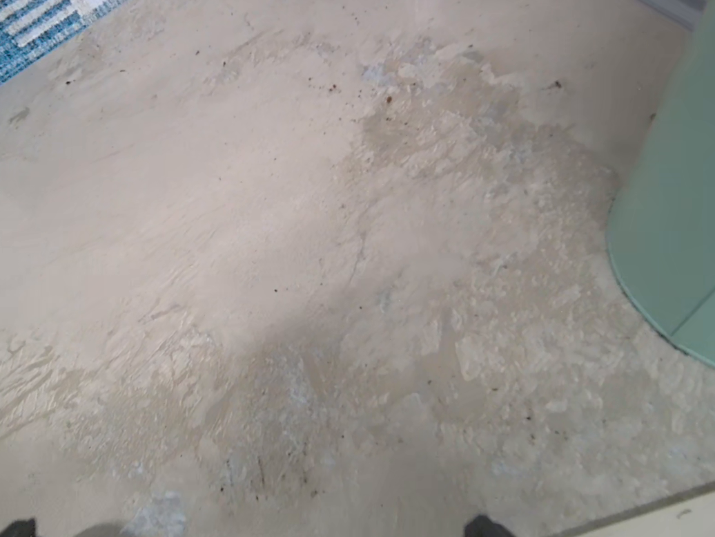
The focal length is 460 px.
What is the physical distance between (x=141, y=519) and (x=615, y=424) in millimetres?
190

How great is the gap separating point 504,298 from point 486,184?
0.057 m

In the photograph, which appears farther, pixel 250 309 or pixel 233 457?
pixel 250 309

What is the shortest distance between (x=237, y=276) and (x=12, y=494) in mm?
155

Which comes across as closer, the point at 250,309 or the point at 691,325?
the point at 691,325

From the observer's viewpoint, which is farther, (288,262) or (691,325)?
(288,262)

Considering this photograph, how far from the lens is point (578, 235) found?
0.725 feet

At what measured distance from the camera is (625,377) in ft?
0.629

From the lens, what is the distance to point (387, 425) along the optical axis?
0.194 m

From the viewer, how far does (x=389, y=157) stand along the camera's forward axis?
0.261 meters

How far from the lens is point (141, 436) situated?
8.08 inches

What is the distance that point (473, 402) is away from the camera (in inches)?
7.65

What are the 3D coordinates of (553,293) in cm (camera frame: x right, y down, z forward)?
(7.6, 1.0, 21.1)

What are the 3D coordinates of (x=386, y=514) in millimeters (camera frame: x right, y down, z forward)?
(9, 86, 178)

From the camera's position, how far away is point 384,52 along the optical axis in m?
0.301

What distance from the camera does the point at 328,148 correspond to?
10.71 inches

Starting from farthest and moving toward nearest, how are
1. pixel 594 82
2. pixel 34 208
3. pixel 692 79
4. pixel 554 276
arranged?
1. pixel 34 208
2. pixel 594 82
3. pixel 554 276
4. pixel 692 79

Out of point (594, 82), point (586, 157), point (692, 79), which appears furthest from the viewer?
point (594, 82)

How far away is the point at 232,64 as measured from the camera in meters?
0.328

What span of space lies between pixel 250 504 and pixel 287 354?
62 millimetres

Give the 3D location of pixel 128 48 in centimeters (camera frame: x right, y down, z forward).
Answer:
(-19.5, -17.5, 37.0)

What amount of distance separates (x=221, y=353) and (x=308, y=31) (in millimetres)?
221

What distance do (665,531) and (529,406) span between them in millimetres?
48
